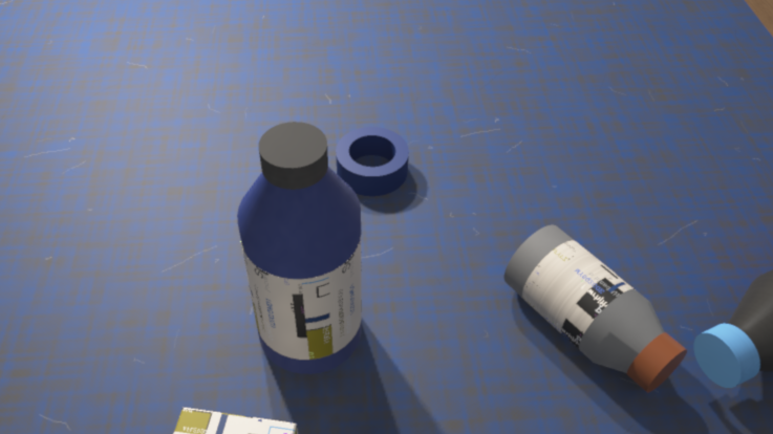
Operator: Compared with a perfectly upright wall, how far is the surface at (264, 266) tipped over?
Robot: 0°
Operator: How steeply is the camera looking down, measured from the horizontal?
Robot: 48°
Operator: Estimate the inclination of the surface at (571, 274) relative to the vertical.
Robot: 70°
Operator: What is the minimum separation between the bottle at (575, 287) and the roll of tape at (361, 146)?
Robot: 4.2in
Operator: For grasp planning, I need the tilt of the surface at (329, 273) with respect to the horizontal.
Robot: 89°
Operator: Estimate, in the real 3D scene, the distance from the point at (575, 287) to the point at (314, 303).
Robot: 5.6in
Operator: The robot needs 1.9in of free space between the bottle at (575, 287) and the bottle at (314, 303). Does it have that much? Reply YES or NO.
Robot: YES
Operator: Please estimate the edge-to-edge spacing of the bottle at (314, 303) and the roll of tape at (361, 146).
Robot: 3.2in
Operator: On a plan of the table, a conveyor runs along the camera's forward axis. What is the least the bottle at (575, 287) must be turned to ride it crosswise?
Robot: 52°
